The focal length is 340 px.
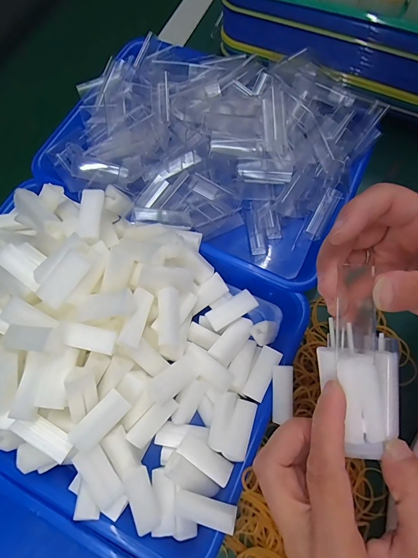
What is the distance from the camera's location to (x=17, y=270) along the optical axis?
10.59 inches

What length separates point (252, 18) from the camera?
362 mm

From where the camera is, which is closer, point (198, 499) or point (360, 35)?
point (198, 499)

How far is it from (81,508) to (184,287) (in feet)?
0.589

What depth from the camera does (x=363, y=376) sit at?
0.182m

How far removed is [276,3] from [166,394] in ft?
1.272

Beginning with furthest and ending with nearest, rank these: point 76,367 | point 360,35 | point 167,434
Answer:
point 360,35 > point 167,434 > point 76,367

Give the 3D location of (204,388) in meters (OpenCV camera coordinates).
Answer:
(-0.004, 0.095, 0.297)

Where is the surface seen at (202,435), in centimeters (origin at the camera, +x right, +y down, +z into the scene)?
(-0.5, 13.0, 28.4)

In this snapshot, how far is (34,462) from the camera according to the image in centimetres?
25.1

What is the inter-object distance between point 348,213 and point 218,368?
0.167 meters

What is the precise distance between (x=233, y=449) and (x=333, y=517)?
129mm

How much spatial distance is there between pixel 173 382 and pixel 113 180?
199 millimetres

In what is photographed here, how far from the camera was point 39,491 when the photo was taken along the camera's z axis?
0.869ft

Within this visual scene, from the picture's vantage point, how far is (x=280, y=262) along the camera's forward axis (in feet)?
1.153

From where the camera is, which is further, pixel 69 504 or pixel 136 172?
pixel 136 172

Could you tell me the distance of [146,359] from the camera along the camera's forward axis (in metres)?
0.274

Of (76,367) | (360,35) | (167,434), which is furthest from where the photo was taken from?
(360,35)

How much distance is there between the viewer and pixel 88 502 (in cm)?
24.8

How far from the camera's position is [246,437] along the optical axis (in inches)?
11.01

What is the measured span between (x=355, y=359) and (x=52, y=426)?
21.7 centimetres

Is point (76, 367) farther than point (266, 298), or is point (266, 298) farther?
point (266, 298)

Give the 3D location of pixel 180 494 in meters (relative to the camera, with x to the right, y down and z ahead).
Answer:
(-0.022, 0.167, 0.265)
